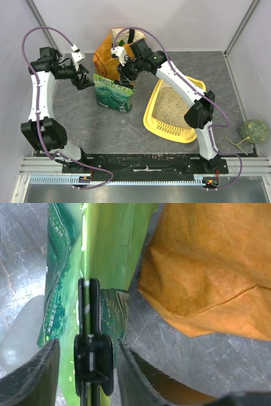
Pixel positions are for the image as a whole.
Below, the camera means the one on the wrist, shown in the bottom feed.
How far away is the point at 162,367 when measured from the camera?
14.62 inches

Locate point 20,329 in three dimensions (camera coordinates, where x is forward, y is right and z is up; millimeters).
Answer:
(340, -157, -35)

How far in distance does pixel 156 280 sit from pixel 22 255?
197 mm

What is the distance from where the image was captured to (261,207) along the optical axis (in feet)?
0.602

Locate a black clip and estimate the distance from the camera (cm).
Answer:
(94,362), 15.6 cm

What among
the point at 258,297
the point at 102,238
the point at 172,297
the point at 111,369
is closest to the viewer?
the point at 111,369

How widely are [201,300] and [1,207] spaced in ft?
1.023

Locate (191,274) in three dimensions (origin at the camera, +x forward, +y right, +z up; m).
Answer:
(0.307, 0.060, 0.033)

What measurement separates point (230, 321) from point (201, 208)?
0.496ft

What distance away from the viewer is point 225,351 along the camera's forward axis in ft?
1.241

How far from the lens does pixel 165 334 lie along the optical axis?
1.227 feet

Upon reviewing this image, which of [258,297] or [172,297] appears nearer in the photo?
[258,297]

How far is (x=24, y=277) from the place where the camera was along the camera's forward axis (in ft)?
1.199

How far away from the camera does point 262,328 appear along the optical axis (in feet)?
1.055

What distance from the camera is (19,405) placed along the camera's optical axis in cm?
6.0

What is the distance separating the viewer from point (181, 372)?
373mm

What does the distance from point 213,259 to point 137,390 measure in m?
0.197

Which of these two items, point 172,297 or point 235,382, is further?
point 235,382
